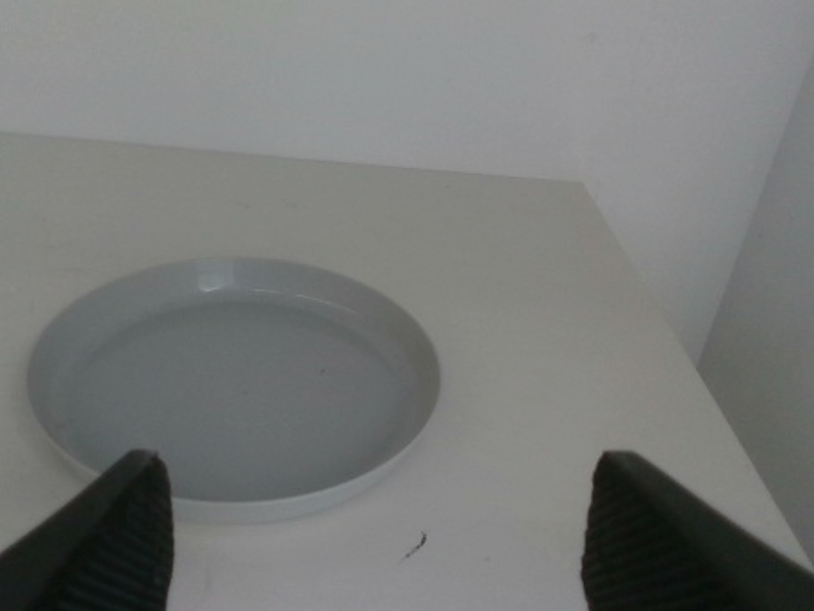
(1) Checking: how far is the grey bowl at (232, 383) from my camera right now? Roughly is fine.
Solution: The camera is 39 cm from the grey bowl at (232, 383).
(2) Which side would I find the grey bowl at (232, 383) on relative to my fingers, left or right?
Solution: Left, I think.
